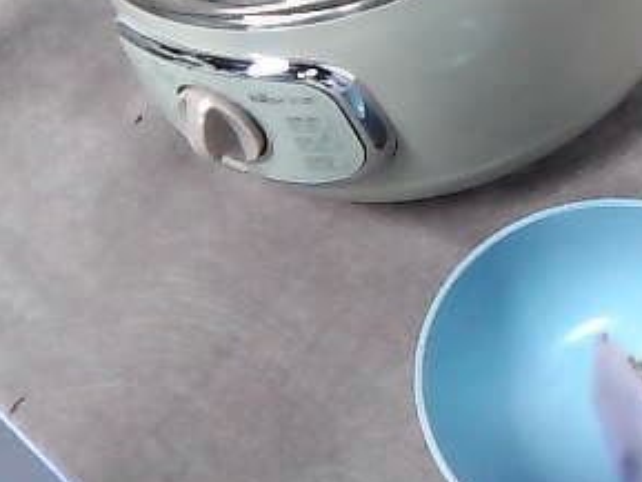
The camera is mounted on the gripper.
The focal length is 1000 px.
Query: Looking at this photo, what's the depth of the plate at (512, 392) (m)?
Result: I'd say 0.361 m.
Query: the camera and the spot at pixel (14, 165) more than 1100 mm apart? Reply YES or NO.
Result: NO.
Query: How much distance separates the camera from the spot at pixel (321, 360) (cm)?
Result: Approximately 41.3 cm.
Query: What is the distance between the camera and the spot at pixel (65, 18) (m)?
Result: About 0.574 m from the camera.
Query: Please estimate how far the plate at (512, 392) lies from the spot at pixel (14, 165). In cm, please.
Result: The distance is about 30.1 cm.
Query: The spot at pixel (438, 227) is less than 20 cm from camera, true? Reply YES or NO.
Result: NO.
